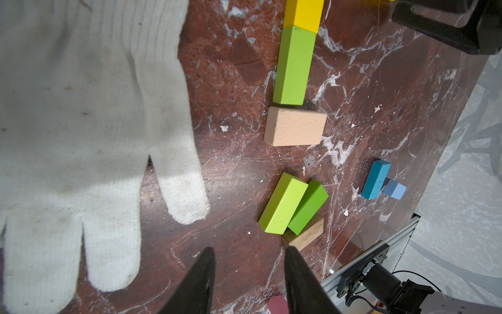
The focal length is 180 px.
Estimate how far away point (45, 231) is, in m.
0.10
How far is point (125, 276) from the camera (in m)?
0.13
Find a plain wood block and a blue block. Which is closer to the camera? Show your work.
Plain wood block: pixel (295, 127), depth ≈ 15.3 cm
Blue block: pixel (380, 167), depth ≈ 27.1 cm
Compare the depths: 15.3 < 27.1
Closer: plain wood block
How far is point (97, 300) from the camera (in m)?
0.13
